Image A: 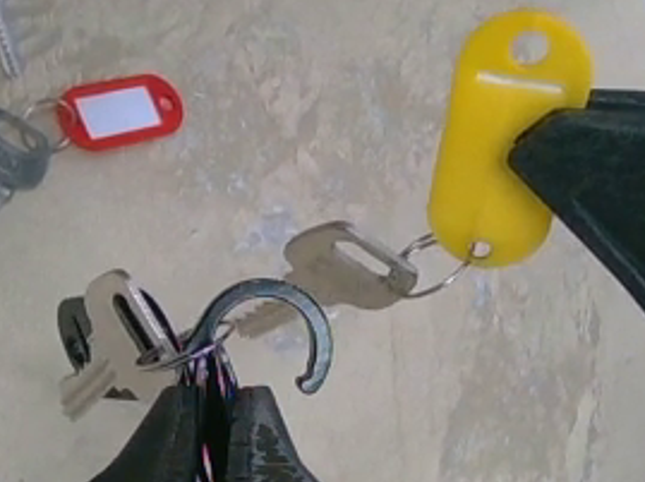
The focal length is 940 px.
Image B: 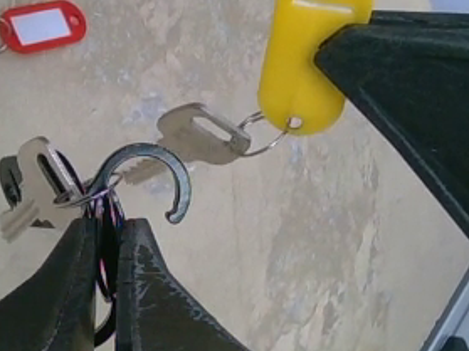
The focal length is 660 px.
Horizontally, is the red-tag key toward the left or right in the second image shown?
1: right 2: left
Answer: 2
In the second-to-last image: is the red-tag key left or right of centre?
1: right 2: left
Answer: 2
